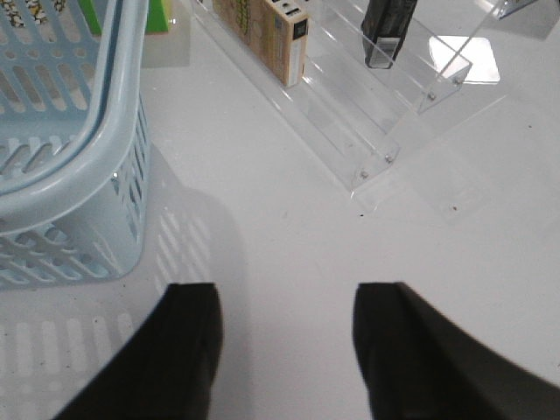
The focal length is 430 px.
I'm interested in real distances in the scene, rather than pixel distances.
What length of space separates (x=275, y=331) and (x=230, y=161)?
0.557 ft

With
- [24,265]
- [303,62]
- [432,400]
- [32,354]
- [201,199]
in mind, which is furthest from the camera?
[303,62]

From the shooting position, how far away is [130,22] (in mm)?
248

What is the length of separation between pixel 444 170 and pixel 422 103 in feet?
0.33

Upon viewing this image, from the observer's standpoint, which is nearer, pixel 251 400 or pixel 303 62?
pixel 251 400

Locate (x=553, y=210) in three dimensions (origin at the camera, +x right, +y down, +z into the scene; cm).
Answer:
(25.7, 1.0, 40.5)

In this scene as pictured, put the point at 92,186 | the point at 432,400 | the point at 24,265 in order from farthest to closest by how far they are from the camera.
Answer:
the point at 24,265 → the point at 92,186 → the point at 432,400

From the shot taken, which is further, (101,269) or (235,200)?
(235,200)

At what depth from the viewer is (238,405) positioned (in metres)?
0.32

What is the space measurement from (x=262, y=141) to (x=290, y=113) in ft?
0.16

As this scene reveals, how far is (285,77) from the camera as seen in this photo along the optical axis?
45.7 cm

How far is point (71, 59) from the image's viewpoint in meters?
0.37

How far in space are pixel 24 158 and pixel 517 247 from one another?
1.499 ft

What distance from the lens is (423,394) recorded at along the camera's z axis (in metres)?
0.08

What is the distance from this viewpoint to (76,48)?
0.36 metres

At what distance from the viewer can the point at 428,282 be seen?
0.37 m

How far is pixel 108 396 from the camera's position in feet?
0.25

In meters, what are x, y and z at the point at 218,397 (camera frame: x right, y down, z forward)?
(-0.043, 0.146, 0.319)

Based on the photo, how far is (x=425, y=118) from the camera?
0.46 metres

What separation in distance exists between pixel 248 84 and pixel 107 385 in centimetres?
42.9

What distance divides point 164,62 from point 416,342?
1.528 ft

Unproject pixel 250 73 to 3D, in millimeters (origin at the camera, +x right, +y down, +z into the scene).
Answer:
(-30, -141, 484)
